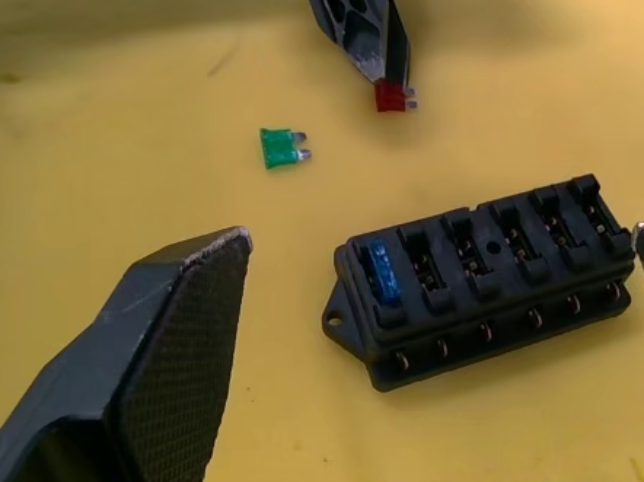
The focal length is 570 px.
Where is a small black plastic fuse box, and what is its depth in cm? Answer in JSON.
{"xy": [437, 294], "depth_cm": 18.1}
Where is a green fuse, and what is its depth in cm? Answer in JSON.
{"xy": [279, 143], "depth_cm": 24.0}
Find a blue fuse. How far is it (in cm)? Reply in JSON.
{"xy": [388, 289], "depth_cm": 18.1}
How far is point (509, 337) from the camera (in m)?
0.192
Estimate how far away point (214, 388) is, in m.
0.083
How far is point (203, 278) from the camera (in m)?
0.080
